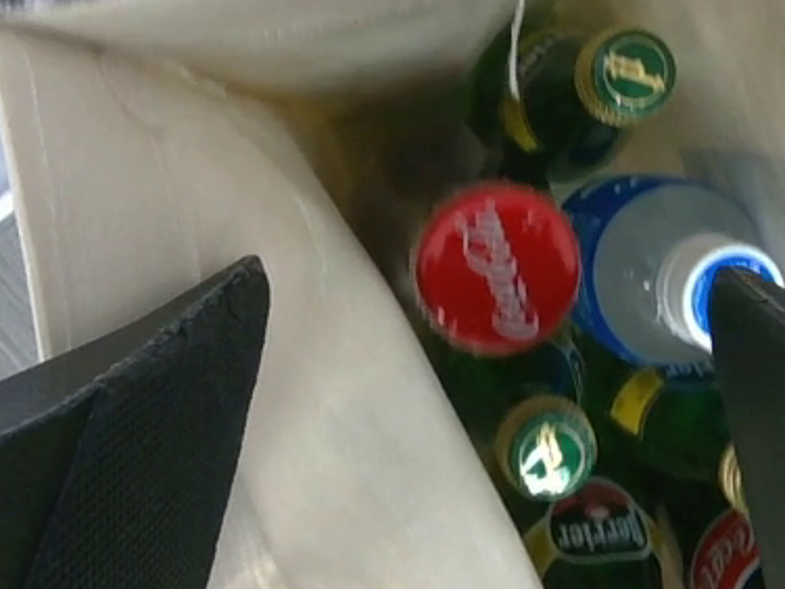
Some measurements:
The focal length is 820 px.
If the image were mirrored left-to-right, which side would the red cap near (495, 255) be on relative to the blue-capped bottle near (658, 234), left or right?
Right.
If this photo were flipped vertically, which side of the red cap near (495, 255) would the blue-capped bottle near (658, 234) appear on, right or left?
Right.
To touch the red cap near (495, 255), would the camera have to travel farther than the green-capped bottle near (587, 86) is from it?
No.
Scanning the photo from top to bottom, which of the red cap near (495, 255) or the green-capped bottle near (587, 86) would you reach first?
The green-capped bottle.
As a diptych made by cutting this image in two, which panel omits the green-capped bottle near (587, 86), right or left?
Left.
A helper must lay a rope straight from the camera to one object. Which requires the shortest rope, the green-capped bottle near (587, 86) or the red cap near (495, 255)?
The red cap.
